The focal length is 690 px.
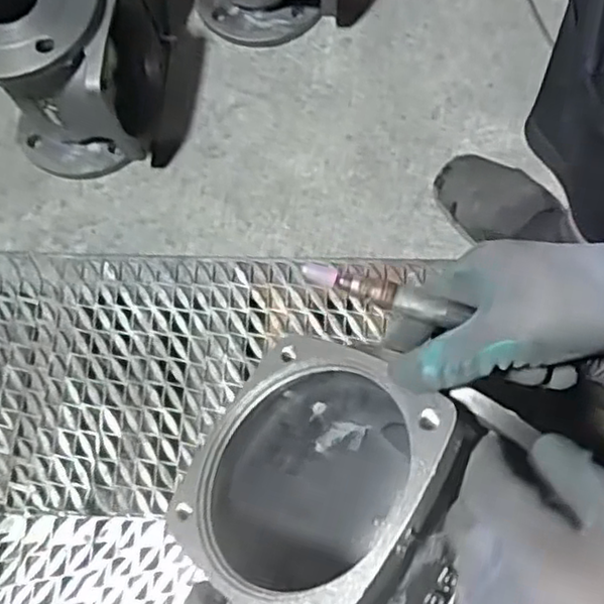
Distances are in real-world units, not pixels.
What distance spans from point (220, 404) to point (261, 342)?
0.064 meters

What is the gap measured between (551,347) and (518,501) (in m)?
0.087

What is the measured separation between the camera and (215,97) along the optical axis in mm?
892

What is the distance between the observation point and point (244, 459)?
0.441 m

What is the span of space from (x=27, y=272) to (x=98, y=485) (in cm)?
20.3

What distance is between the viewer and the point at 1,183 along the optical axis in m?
0.887

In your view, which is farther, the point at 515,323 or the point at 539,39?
the point at 539,39

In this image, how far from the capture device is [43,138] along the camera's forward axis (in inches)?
34.54

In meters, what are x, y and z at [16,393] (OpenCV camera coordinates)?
(-0.243, 0.080, 0.603)

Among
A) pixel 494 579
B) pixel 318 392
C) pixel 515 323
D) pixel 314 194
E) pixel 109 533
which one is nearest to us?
pixel 494 579

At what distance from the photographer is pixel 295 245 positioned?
2.714 ft

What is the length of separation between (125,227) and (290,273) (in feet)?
1.079

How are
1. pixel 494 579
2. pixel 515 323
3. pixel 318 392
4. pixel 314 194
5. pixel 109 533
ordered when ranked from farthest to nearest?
1. pixel 314 194
2. pixel 109 533
3. pixel 318 392
4. pixel 515 323
5. pixel 494 579

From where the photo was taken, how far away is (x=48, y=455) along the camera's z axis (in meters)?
0.581

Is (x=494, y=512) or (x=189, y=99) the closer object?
(x=494, y=512)

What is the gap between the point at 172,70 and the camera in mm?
904

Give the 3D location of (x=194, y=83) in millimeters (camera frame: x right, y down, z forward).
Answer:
(-133, -273, 901)

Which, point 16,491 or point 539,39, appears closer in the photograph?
point 16,491

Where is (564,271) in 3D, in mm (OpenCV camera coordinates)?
(134, -15, 343)

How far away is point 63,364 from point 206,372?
124mm

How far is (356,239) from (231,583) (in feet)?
1.715

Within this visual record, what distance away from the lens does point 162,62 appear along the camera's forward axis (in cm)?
82.7

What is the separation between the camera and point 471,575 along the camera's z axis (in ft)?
1.000
